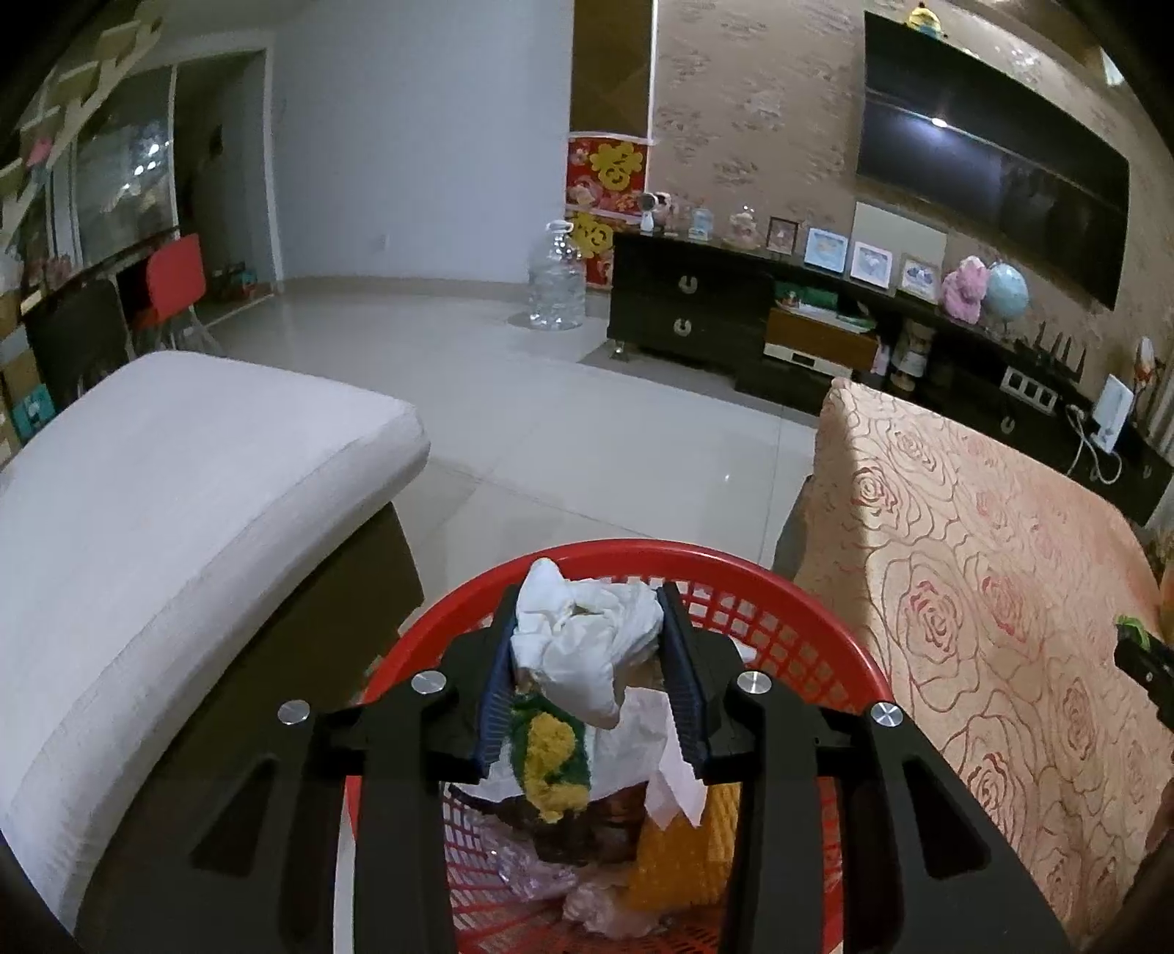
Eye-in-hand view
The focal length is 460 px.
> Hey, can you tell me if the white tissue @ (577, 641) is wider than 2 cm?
yes
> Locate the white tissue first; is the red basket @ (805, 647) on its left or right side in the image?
right
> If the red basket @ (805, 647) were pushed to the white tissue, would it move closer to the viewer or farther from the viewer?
closer
